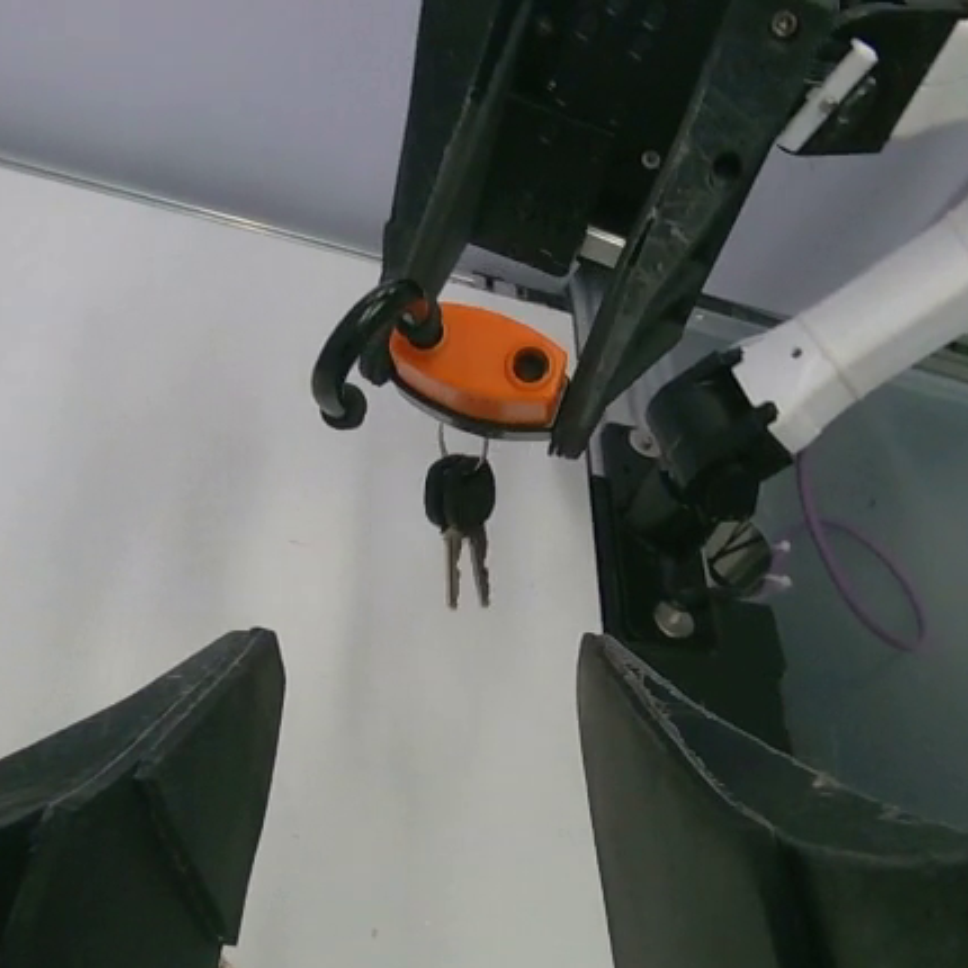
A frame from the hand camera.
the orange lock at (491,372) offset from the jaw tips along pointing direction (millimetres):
82
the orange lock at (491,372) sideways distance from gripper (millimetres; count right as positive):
+13
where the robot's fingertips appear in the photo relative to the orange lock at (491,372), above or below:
below
